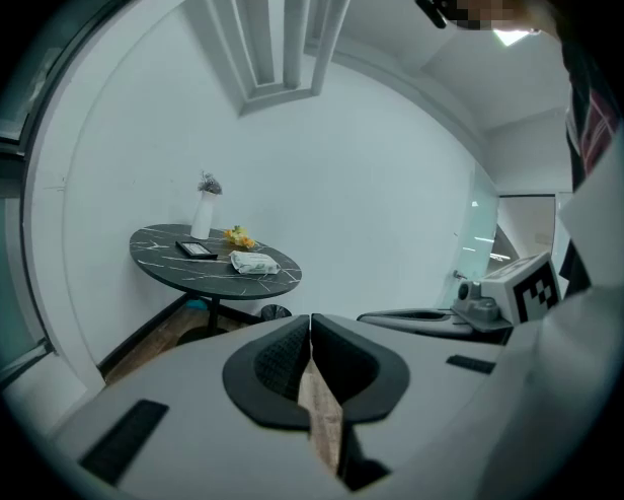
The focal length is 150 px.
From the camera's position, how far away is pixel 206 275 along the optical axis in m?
0.40

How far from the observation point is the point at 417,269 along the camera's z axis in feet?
4.21

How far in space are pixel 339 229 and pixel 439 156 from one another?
1316 millimetres

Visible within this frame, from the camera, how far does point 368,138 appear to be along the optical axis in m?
1.02

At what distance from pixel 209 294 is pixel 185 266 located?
0.16 metres

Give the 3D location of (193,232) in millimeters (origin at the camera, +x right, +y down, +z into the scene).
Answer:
(-582, -81, 639)

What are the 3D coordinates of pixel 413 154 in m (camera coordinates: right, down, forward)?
(0.915, -0.846, 1.078)

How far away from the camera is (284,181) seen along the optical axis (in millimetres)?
1030

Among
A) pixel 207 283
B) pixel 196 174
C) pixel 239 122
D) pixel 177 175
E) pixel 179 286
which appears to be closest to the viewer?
pixel 179 286

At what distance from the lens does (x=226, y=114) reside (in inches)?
29.42

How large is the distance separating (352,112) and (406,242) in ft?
3.96

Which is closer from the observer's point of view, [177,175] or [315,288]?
[177,175]

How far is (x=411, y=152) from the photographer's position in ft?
3.52

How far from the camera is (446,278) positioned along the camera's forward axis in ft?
4.44

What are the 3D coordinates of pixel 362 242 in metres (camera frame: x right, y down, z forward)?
(0.393, -0.055, 1.163)

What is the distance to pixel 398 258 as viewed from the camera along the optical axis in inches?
48.33

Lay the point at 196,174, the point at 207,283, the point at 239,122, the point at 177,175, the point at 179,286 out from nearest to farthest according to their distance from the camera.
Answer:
the point at 179,286, the point at 207,283, the point at 177,175, the point at 196,174, the point at 239,122

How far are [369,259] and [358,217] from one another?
0.35m

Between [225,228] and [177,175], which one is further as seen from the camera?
[225,228]

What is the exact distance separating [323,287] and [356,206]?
0.68 meters

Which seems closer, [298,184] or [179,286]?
[179,286]

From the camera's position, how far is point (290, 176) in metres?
1.03

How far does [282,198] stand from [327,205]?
1.102ft
